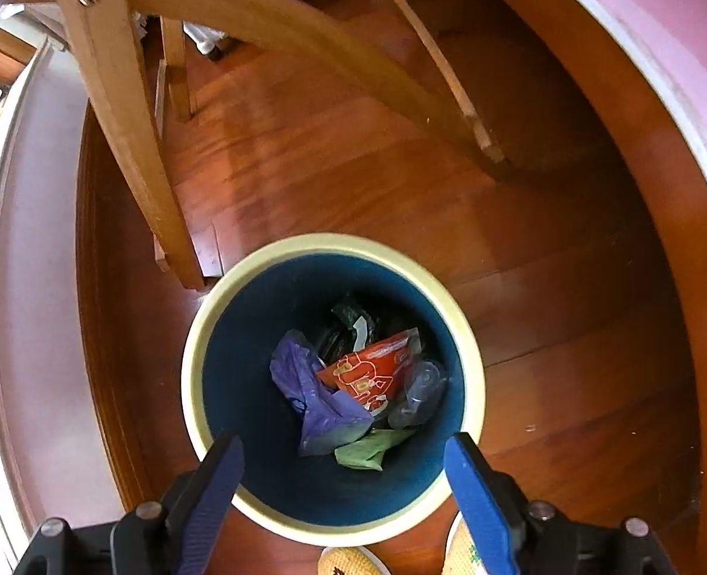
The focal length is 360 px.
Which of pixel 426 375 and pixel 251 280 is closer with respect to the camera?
pixel 251 280

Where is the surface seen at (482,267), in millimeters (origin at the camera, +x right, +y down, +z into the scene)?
(183, -32, 488)

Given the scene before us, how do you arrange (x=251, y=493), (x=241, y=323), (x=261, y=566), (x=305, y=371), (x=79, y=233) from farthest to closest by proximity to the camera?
(x=79, y=233) → (x=261, y=566) → (x=305, y=371) → (x=241, y=323) → (x=251, y=493)

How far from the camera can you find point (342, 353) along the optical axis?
400 mm

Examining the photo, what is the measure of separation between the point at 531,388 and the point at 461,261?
20.7 cm

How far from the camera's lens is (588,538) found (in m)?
0.059

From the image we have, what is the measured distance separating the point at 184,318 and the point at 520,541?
2.035ft

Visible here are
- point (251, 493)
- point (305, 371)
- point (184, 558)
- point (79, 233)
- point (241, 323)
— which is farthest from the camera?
point (79, 233)

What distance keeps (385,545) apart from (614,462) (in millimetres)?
388

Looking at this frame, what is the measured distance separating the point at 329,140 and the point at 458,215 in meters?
0.243

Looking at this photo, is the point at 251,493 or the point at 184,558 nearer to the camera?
the point at 184,558

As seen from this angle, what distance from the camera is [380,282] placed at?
0.343m

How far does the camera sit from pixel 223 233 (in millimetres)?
586

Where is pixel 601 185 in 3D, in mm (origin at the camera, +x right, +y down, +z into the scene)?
(398, -182, 466)

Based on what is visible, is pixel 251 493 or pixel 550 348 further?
pixel 550 348

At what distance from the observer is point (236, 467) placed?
100mm

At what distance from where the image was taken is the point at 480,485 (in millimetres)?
81

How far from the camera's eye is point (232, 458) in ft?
0.326

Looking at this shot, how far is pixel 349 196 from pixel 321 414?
0.332 metres

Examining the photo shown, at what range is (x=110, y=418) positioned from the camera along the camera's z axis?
0.517 meters

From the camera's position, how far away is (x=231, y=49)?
0.663 m

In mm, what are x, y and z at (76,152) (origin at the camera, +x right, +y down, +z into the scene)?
(-635, -347, 614)

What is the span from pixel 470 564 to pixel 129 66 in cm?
60.2
